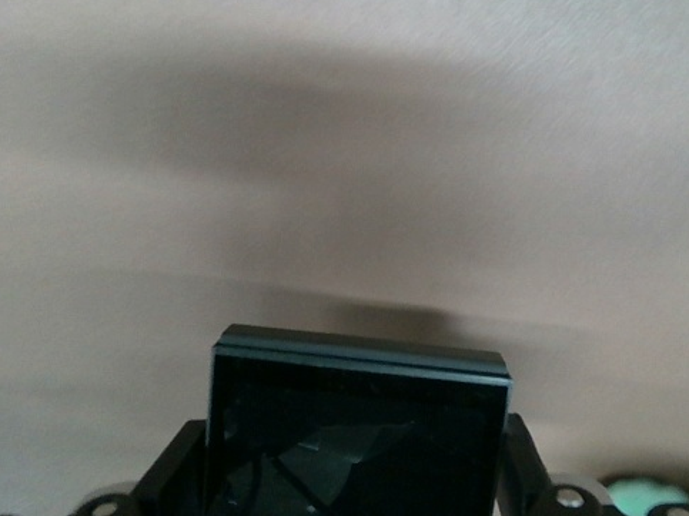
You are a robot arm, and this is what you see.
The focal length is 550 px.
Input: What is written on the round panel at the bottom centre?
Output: The panel is rectangular, with no visible writing.
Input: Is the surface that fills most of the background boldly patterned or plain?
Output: Plain, with soft shadows
Input: Checking: how far is the spot located at x=357, y=452 from my camera right now? Round it.
Output: Approximately 5 inches
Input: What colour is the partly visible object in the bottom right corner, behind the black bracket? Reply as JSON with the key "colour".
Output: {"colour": "mint green"}
